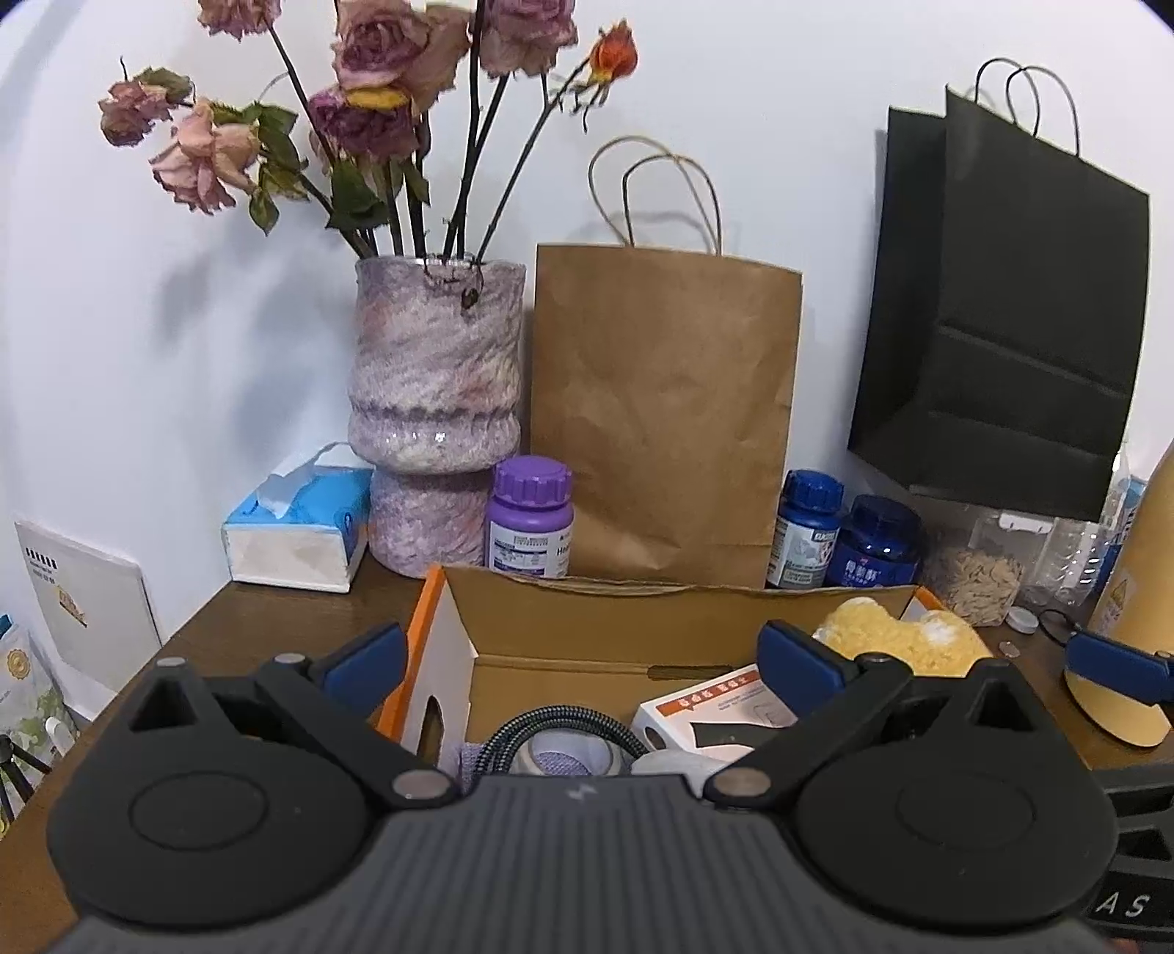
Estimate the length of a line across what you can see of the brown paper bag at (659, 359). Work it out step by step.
True size ≈ 20.2 cm
Opposite edges: (532, 351), (794, 368)
Size in pixels = √((794 − 532)² + (368 − 351)²) = 263 px
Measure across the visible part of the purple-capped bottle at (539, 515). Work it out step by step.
True size ≈ 6.0 cm
Opposite edges: (487, 511), (572, 519)
Size in pixels = √((572 − 487)² + (519 − 511)²) = 85 px
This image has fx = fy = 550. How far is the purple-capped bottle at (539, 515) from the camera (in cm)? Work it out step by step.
Depth = focal length × true size / size in pixels = 550 × 6.0 / 85 = 38.8 cm
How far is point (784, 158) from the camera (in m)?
0.382
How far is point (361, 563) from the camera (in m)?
0.419
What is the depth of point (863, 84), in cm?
34.2
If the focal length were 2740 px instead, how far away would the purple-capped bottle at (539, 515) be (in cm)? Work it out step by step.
Depth = focal length × true size / size in pixels = 2740 × 6.0 / 85 = 193.4 cm
